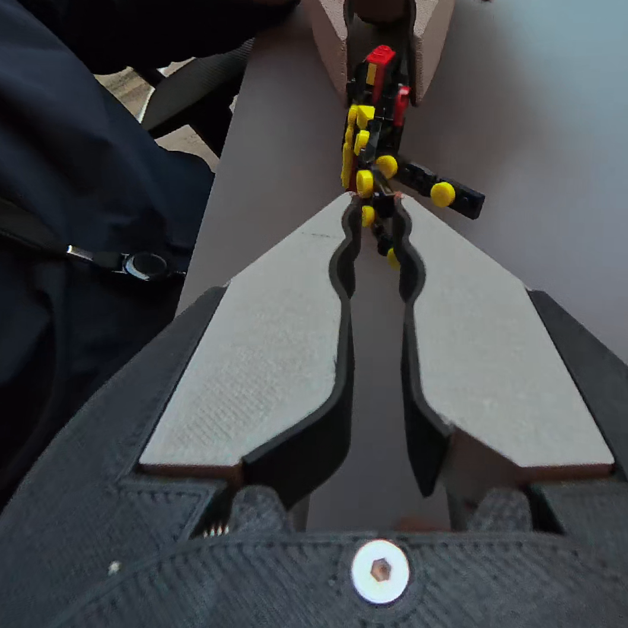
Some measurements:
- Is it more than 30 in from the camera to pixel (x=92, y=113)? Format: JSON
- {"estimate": false}
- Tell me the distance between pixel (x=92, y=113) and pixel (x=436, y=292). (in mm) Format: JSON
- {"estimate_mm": 341}
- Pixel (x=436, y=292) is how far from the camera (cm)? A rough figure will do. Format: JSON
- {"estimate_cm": 9}
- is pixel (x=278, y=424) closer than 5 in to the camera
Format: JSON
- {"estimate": true}
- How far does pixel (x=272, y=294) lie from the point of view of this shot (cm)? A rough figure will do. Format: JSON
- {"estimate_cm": 10}
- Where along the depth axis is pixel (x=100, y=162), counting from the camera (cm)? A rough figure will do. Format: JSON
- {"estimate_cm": 34}
